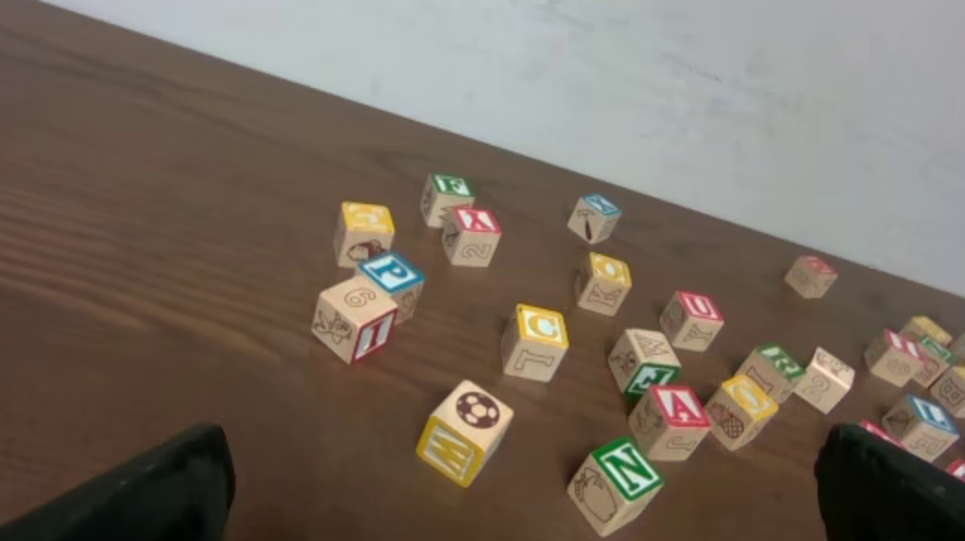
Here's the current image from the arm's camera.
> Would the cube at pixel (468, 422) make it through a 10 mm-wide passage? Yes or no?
no
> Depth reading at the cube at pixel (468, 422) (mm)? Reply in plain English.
It's about 271 mm away.
